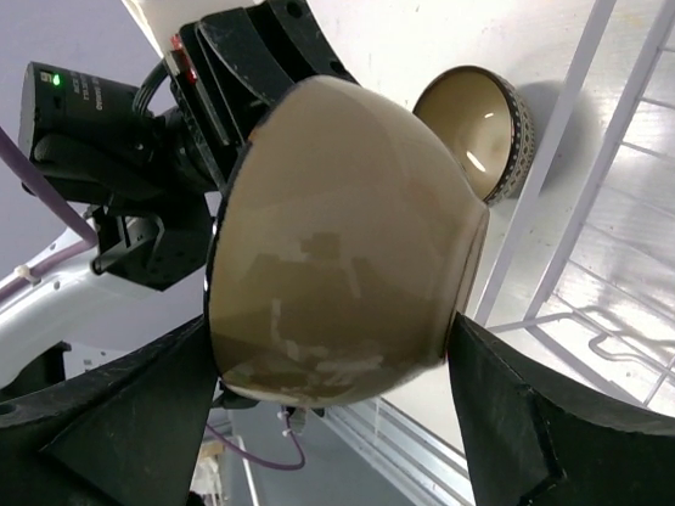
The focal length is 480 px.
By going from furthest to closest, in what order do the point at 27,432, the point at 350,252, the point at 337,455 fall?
the point at 337,455, the point at 350,252, the point at 27,432

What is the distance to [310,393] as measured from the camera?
0.130 m

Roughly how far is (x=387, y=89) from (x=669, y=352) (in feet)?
1.193

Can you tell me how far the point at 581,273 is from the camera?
1.131 feet

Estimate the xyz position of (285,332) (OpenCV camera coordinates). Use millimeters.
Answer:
(-13, 20, 119)

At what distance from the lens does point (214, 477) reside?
107.6cm

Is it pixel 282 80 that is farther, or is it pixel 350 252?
pixel 282 80

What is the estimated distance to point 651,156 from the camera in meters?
0.302

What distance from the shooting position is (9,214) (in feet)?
2.418

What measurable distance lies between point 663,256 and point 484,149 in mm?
162

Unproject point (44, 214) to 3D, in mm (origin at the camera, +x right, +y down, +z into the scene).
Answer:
(-463, -60, 762)

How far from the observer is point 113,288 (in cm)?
34.2

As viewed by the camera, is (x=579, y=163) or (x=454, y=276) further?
(x=579, y=163)

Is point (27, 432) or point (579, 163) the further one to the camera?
point (579, 163)

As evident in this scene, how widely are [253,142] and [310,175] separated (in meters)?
0.017

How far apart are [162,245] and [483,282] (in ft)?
0.877

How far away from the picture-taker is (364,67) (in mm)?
552

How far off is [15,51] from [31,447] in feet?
2.754

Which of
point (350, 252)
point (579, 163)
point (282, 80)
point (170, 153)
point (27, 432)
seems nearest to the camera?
point (27, 432)

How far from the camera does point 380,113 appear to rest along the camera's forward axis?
136mm

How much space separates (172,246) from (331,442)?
43.7cm

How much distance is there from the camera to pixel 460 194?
0.445 ft

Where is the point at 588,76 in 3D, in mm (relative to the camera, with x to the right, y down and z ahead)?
(177, -125, 334)
